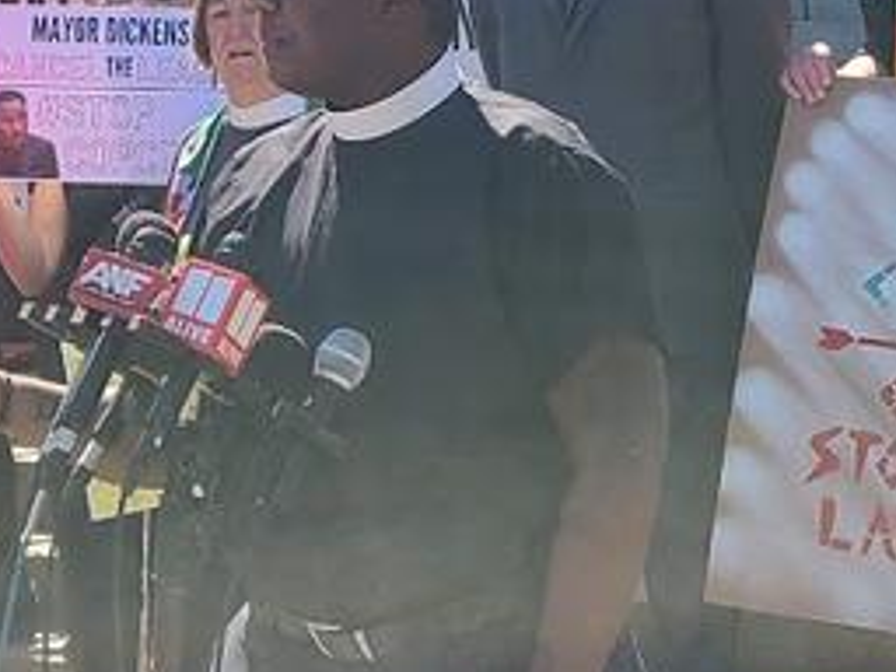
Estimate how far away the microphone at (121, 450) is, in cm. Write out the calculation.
Opposite edges: (119, 215), (104, 522)
True size parallel to the image plane ≈ 34.8 cm
Size in pixels = √((119 - 104)² + (522 - 215)²) = 307 px
Focal length ≈ 3100 px
Depth = focal length · true size / size in pixels = 3100 · 34.8 / 307 = 351.4 cm
